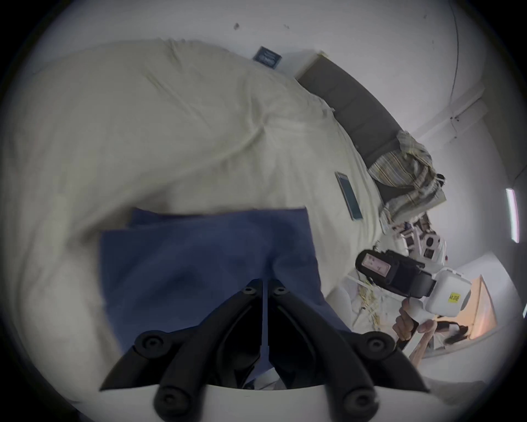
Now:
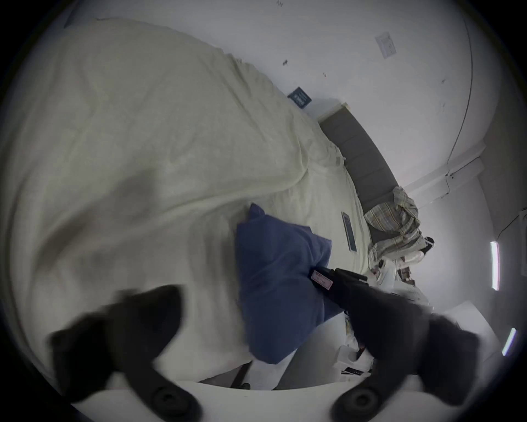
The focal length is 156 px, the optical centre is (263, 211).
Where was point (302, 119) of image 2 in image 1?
[270, 78]
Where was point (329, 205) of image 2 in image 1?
[312, 167]
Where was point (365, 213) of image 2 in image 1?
[368, 167]
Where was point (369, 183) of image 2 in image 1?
[367, 132]
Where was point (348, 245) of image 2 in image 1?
[349, 213]
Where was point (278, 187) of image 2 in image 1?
[205, 165]
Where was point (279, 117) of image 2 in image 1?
[226, 80]
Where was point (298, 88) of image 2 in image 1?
[261, 48]
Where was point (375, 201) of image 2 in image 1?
[378, 152]
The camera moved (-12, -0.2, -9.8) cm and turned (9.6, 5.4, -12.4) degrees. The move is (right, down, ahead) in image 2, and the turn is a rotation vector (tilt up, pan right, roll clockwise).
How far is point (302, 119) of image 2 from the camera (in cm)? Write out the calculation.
In image 1: (270, 78)
Lens distortion: too large to triangulate
Depth ~ 75.9 cm
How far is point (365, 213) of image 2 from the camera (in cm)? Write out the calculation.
In image 1: (368, 167)
Lens distortion: too large to triangulate
Depth ~ 78.5 cm
